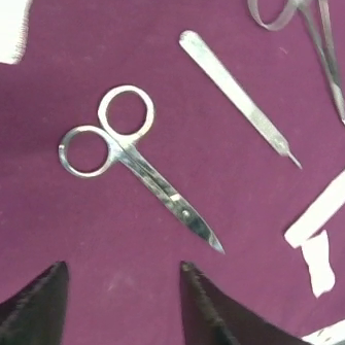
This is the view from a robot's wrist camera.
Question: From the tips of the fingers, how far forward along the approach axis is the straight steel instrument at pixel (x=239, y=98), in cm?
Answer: About 10.1 cm.

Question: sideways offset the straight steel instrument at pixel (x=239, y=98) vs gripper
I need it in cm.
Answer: 5.8 cm right, more or less.

